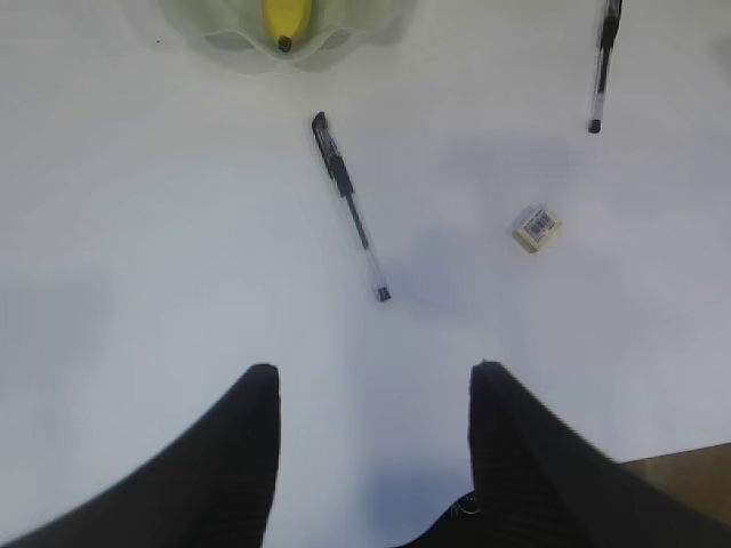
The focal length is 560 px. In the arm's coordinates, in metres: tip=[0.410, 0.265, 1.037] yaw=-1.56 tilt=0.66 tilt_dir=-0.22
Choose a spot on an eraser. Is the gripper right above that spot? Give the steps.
Eraser: pixel (537, 227)
Going straight down, the gripper lands at: (302, 407)
Offset right in the image ≈ 0.170 m
Offset up in the image ≈ 0.132 m
Image right, in the arm's axes = (cos(yaw), sin(yaw)) = (cos(-1.56), sin(-1.56)) = (0.011, -1.000)
Image up, in the arm's axes = (-sin(yaw), cos(yaw)) = (1.000, 0.011)
Move = offset right × image right + offset up × image up = 0.170 × (0.011, -1.000) + 0.132 × (1.000, 0.011) = (0.134, -0.169) m
Target = tip + move = (0.410, 0.265) + (0.134, -0.169) = (0.544, 0.096) m
Distance to move = √(0.134² + (-0.169)²) = 0.216 m
Lined up (within 0.02 m)? 0.216 ≥ 0.02, so no
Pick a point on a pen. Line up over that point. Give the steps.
Pen: pixel (348, 200)
Going straight down, the gripper lands at: (302, 407)
Offset right in the image ≈ 0.029 m
Offset up in the image ≈ 0.149 m
Image right, in the arm's axes = (cos(yaw), sin(yaw)) = (cos(-1.56), sin(-1.56)) = (0.011, -1.000)
Image up, in the arm's axes = (-sin(yaw), cos(yaw)) = (1.000, 0.011)
Move = offset right × image right + offset up × image up = 0.029 × (0.011, -1.000) + 0.149 × (1.000, 0.011) = (0.149, -0.027) m
Target = tip + move = (0.410, 0.265) + (0.149, -0.027) = (0.559, 0.238) m
Distance to move = √(0.149² + (-0.027)²) = 0.151 m
Lined up before the move (within 0.02 m)? 0.151 ≥ 0.02, so no
